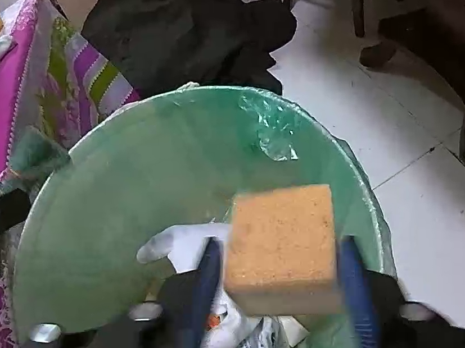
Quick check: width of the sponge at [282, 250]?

Around 3.6 cm.

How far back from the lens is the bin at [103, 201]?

Around 25.4 cm.

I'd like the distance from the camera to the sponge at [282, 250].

Around 10.9 cm.

